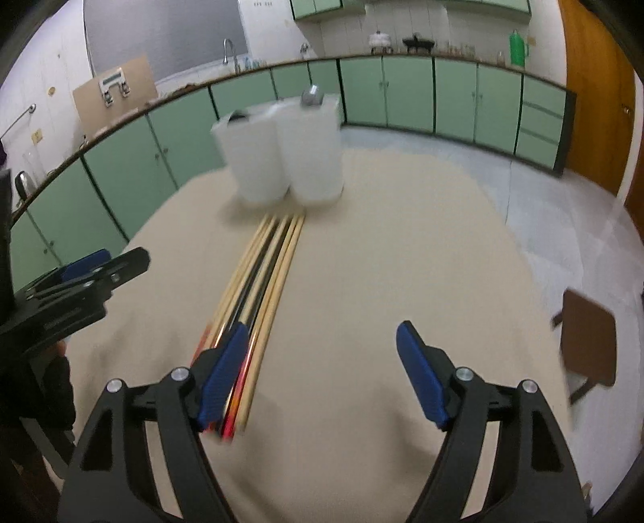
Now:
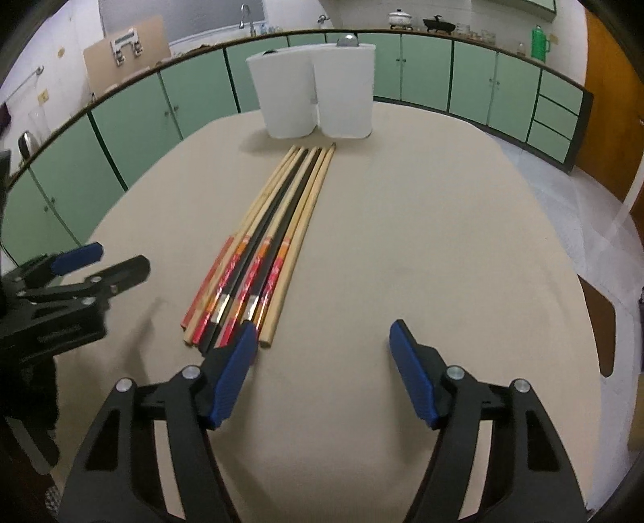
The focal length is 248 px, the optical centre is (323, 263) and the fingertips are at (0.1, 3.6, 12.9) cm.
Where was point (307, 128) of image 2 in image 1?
[280, 192]
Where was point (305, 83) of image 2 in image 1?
[272, 150]
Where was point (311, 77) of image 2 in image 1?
[277, 144]
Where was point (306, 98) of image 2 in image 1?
[275, 164]
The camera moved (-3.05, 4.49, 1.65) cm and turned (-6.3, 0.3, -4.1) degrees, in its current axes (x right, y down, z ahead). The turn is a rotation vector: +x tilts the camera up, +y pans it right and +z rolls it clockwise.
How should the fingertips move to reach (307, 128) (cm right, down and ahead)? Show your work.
Match in image 1: (280, 192)
Lens distortion: too large to triangulate
Depth ≈ 29.0 cm
Right of the camera ≈ -2.0 cm
Down from the camera ≈ -17.7 cm
Offset = (right, down, depth) − fingertips = (-2.0, -17.7, 29.0) − (0.1, 3.6, 12.9) = (-2.1, -21.3, 16.1) cm
Between the fingers? no
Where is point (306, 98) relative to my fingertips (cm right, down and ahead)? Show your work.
Match in image 1: (275, 164)
Lens distortion: too large to triangulate
Depth ≈ 25.2 cm
Right of the camera ≈ -2.0 cm
Down from the camera ≈ -20.1 cm
Offset = (right, down, depth) − fingertips = (-2.0, -20.1, 25.2) − (0.1, 3.6, 12.9) = (-2.1, -23.7, 12.3) cm
Between the fingers? no
